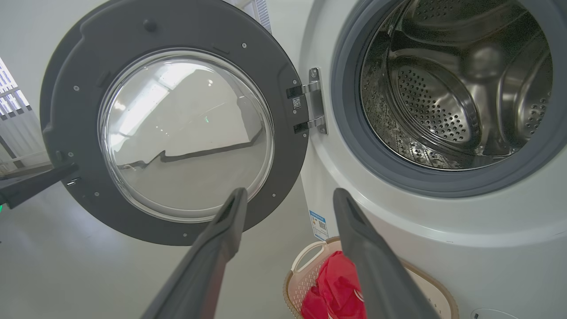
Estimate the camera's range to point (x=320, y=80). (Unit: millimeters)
402 mm from the camera.
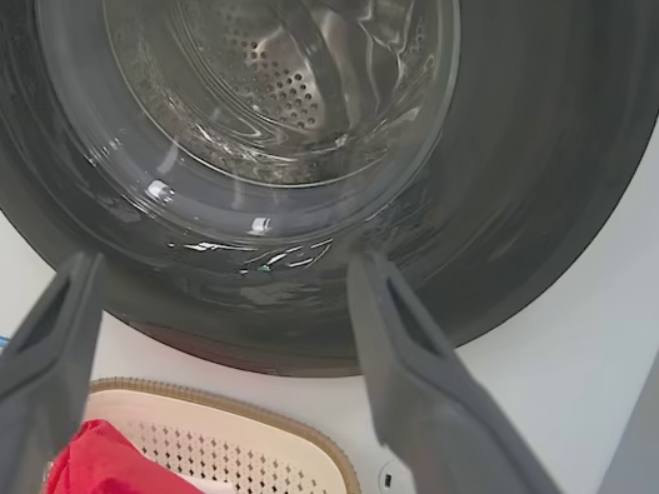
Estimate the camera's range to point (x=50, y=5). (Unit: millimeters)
376 mm from the camera.
